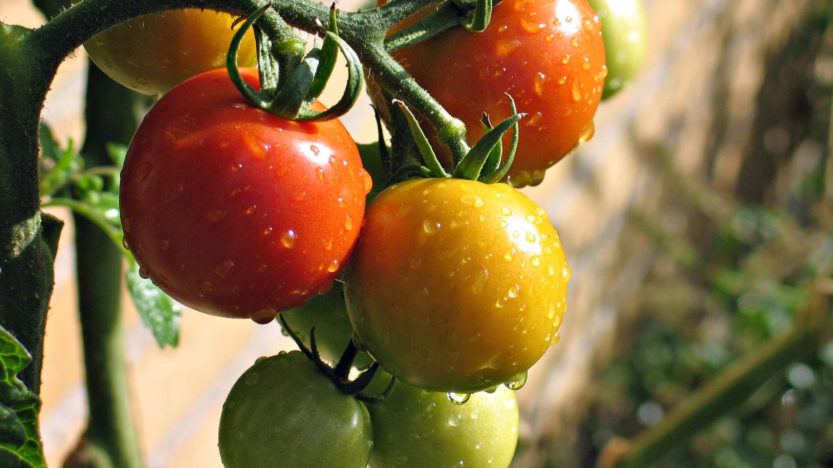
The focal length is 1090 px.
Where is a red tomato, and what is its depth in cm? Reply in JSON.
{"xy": [240, 202], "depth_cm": 17.4}
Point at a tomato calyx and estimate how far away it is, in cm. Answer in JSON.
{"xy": [477, 155], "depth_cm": 18.9}
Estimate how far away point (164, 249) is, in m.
0.178
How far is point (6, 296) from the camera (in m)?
0.181
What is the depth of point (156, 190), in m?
0.176
